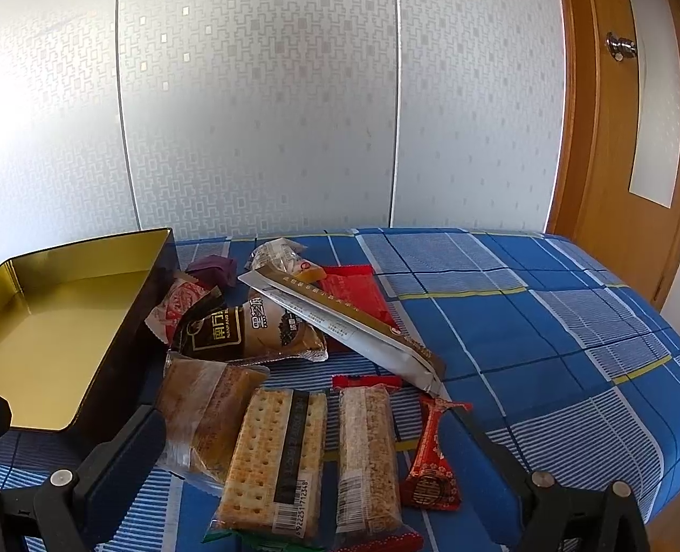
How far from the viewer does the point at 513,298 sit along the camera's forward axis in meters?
0.33

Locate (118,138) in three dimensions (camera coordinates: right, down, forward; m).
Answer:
(-0.308, -0.209, 0.368)

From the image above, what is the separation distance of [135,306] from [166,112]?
0.32 metres

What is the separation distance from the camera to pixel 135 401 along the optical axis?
183 millimetres

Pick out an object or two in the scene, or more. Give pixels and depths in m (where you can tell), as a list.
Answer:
- small red candy (432, 461): 0.152 m
- wooden door (632, 111)
- dark bun pack (249, 337): 0.229 m
- long white packet (346, 325): 0.235 m
- cracker pack (276, 465): 0.145 m
- cake slice (206, 417): 0.164 m

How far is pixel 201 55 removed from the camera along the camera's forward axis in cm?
34.6

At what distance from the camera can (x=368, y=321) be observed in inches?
9.51

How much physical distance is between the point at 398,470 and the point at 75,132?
55.8cm

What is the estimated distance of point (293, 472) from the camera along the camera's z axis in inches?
5.62

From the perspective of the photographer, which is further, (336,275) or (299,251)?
(299,251)

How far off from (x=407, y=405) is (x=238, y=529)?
5.21 inches

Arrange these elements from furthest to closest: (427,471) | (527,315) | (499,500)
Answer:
(527,315), (427,471), (499,500)

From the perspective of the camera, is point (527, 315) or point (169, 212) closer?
point (527, 315)

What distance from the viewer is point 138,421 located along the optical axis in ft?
0.26

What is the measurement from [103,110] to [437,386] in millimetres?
527

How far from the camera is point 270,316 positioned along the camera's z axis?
239 mm

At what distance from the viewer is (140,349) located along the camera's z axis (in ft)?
0.68

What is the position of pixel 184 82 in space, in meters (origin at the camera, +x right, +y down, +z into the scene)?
(-0.201, -0.271, 0.359)
